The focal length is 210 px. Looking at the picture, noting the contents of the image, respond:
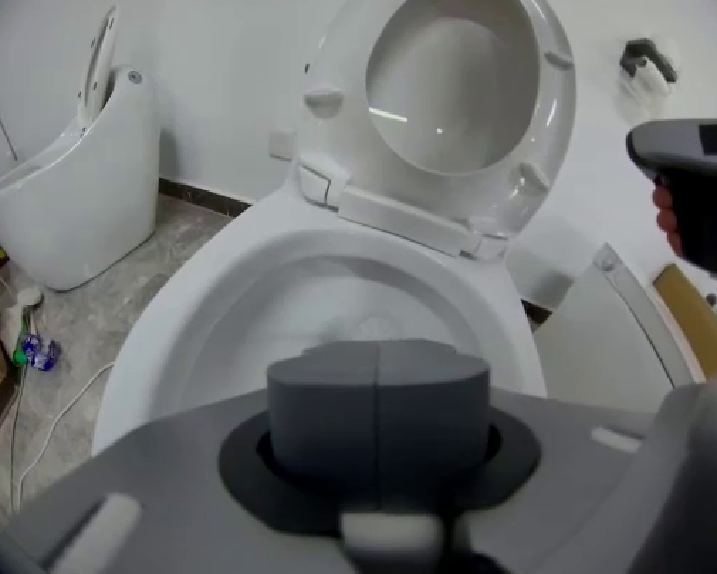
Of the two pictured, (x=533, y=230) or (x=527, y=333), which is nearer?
(x=527, y=333)

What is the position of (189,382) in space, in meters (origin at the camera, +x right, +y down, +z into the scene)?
(-0.128, 0.074, 0.134)

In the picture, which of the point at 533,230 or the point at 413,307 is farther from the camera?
the point at 533,230

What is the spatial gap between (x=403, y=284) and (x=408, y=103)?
27.3 cm

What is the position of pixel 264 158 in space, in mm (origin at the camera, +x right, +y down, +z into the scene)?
(-337, -447, 650)

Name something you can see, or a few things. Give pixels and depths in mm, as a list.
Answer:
- bowl (199, 326): 147 mm

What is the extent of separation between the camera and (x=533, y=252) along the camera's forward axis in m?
0.653

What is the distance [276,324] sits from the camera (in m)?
0.300

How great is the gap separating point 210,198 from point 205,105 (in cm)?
38.6

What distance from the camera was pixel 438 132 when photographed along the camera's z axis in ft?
0.826

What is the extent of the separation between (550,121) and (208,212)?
3.782 feet

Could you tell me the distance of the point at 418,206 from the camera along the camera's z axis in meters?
0.271

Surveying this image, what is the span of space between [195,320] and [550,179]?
0.420 metres

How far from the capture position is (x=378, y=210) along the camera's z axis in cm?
26.2

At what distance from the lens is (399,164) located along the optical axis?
9.03 inches

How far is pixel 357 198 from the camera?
0.256m

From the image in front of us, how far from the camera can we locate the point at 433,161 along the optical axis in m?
0.269
